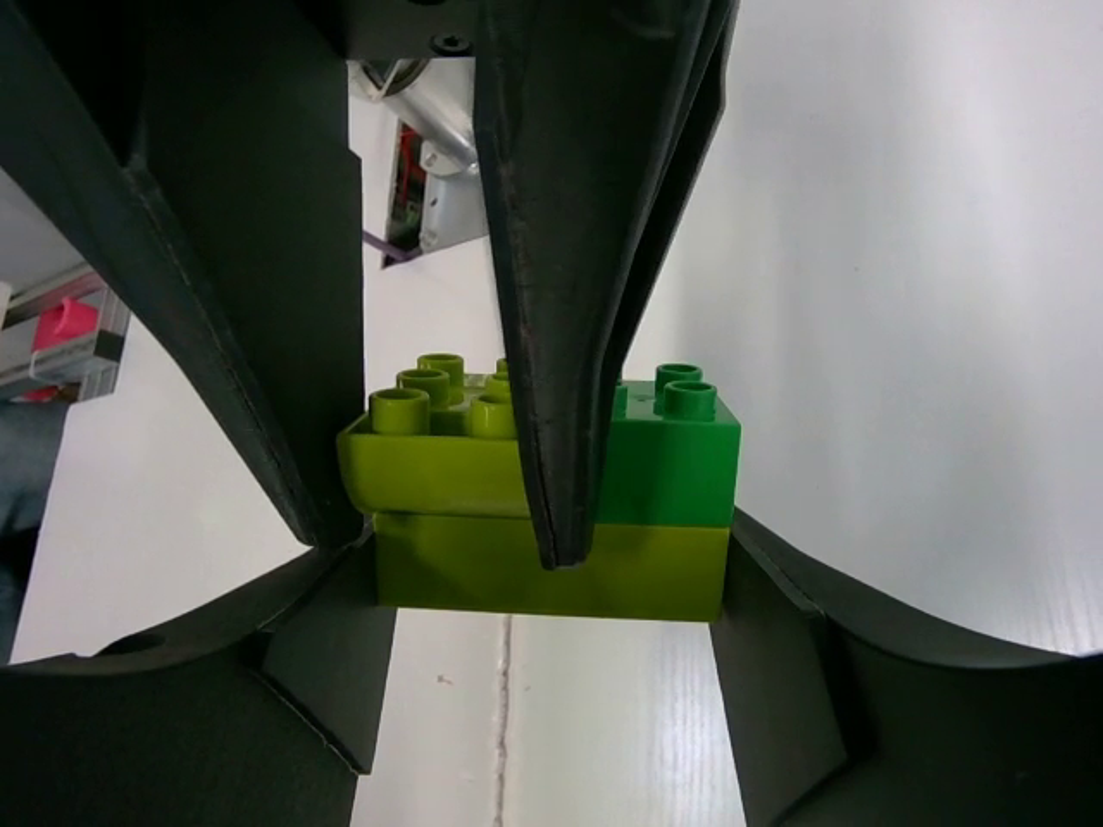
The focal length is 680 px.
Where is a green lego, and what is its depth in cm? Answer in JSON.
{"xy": [476, 564], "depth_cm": 12.1}
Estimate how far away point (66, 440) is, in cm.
72.3
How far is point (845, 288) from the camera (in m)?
0.33
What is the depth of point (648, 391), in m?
0.13
